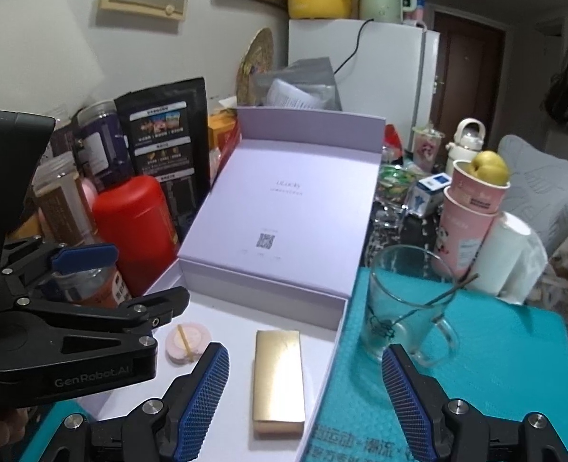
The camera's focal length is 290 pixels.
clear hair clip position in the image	Clear hair clip not visible.
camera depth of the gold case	23 cm.
